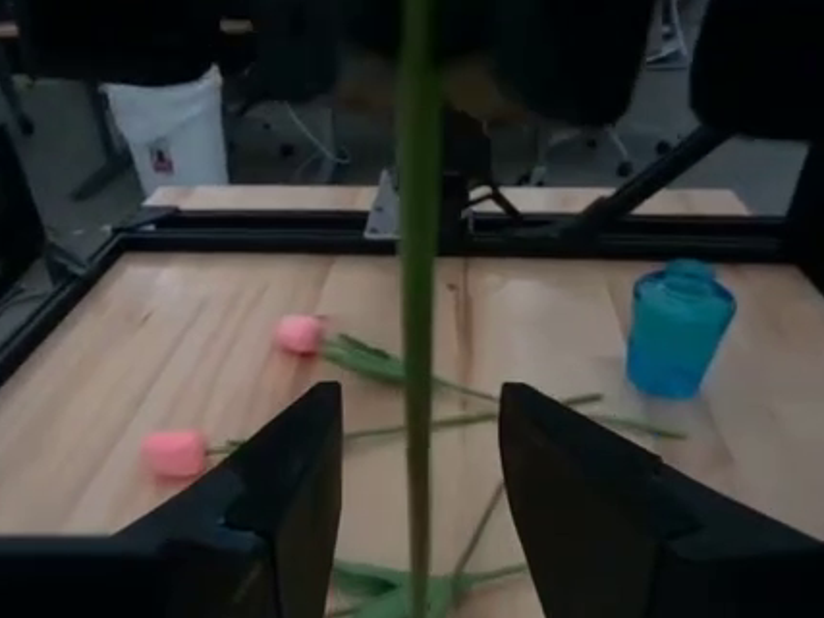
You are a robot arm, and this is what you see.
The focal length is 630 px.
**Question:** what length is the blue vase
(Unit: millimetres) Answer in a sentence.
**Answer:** It measures roughly 103 mm.

